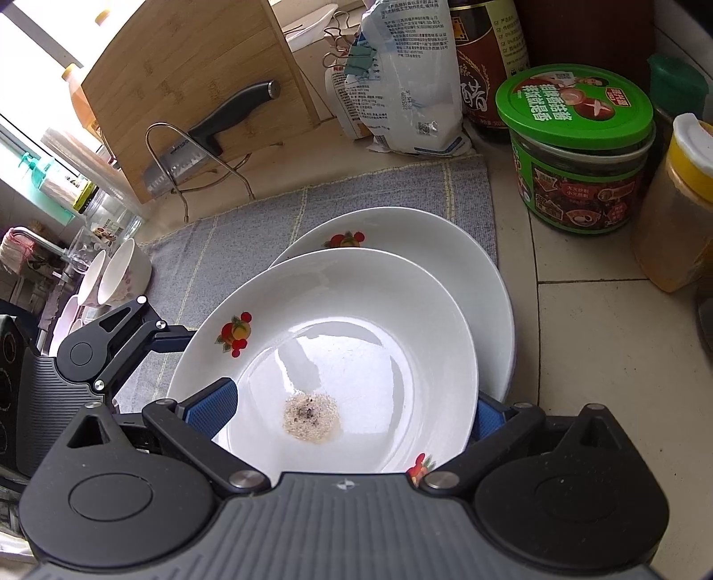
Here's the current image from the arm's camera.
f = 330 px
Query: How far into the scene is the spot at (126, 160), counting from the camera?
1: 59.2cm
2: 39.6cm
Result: 2
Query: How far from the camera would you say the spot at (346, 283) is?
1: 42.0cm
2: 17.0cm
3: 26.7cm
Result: 2
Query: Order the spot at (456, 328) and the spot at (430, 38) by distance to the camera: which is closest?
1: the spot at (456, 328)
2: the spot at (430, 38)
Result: 1
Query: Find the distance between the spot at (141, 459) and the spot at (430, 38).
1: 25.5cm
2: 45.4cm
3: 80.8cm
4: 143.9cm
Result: 1
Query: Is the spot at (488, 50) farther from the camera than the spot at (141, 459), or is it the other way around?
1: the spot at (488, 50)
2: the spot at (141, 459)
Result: 1
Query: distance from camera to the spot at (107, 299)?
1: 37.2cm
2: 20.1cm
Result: 1
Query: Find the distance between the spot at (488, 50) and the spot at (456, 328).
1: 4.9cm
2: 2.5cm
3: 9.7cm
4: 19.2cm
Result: 4
